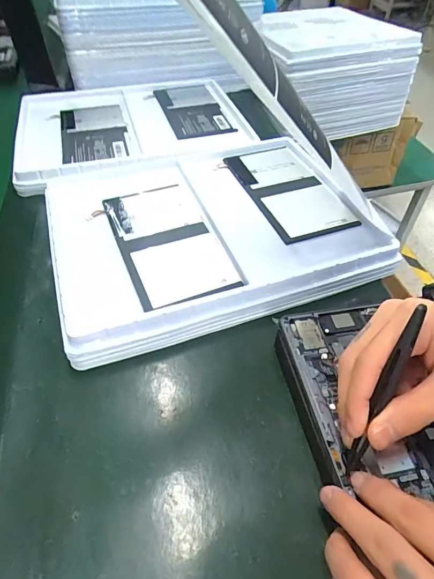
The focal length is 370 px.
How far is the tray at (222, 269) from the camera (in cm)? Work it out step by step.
Edge pixels: (60, 332), (395, 238)
Physical size ~ 37.8 cm
Apparent size = sqrt((395 - 60)**2 + (332 - 238)**2) = 348 px
Depth = focal length * physical size / apparent size = 370 * 37.8 / 348 = 40.2 cm
